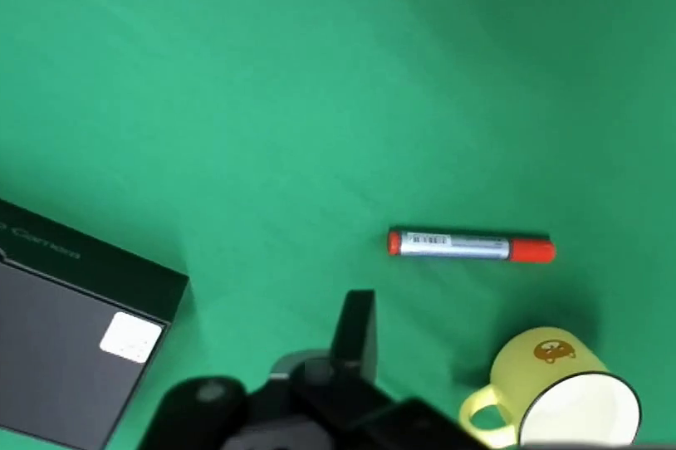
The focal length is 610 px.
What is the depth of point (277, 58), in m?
0.39
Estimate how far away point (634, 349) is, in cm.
53.1
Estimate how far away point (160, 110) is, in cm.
38.4
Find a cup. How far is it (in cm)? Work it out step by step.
Location: (541, 368)
Edge pixels: (478, 389), (627, 384)
Size in pixels = √((627 − 478)² + (389 − 384)²) = 149 px
Actual size ≈ 11.4 cm
Distance from the camera = focal length × actual size ÷ size in pixels = 610 × 11.4 ÷ 149 = 46.7 cm
